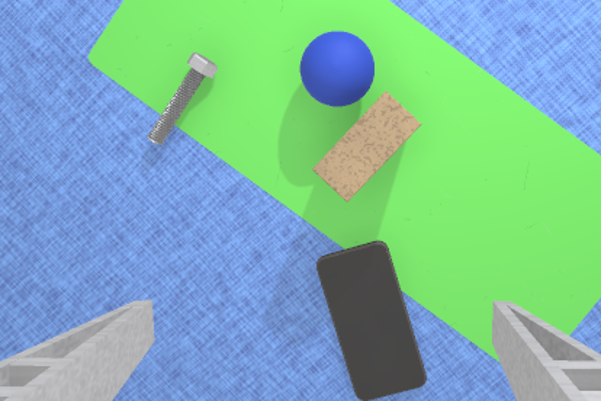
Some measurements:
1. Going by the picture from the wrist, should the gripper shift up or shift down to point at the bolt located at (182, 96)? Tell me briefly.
Go up.
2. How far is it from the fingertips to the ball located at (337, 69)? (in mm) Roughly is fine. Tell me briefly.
The fingertips are 291 millimeters from the ball located at (337, 69).
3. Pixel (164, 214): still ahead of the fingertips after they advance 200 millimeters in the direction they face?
Yes.
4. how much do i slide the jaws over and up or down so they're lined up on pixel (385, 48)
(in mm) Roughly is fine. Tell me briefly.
The offset is 29 millimeters right and 93 millimeters up.
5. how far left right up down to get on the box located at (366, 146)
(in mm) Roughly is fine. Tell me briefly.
11 millimeters right and 10 millimeters up should do it.
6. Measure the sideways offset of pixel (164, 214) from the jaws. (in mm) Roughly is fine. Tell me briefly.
Estimate: 192 millimeters left.
